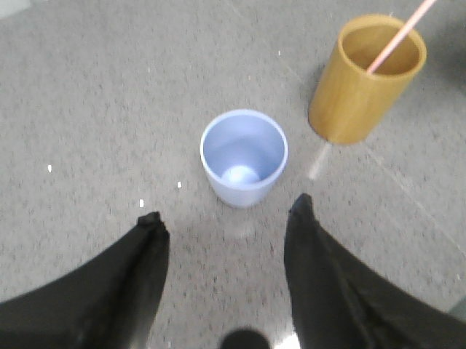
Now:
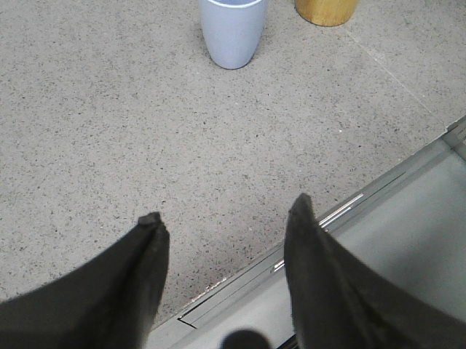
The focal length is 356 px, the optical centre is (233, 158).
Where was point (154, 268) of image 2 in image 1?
on the gripper
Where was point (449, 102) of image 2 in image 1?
out of view
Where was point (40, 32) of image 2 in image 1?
[32, 169]
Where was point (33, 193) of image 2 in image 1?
out of view
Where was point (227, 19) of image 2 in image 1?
[239, 193]
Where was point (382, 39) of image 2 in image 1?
[407, 159]
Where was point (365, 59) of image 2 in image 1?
[390, 187]
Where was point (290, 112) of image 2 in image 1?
hidden
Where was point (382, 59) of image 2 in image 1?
[409, 185]
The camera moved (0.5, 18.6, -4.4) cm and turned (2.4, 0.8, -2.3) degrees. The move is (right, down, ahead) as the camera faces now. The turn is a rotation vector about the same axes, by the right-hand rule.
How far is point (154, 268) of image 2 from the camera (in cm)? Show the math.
Match in image 1: it moves with the camera, so can't triangulate
Estimated depth ≈ 10.2 cm
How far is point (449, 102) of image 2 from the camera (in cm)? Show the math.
Match in image 1: out of view, so can't triangulate
Estimated depth ≈ 43.4 cm
